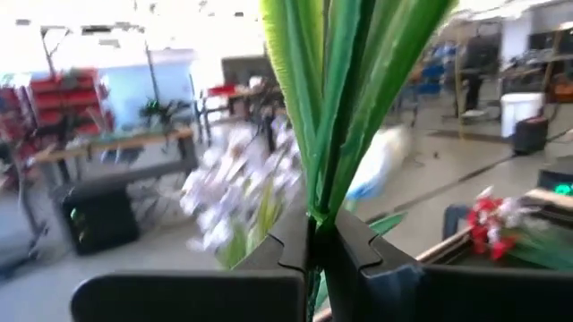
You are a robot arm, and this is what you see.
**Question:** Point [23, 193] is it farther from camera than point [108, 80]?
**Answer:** no

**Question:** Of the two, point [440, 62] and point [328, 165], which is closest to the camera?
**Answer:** point [328, 165]

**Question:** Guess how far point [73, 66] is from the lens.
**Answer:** about 3.15 meters

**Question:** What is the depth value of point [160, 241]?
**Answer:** about 2.53 meters

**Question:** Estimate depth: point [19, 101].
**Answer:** about 2.74 meters

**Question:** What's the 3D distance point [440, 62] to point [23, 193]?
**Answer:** about 5.65 meters

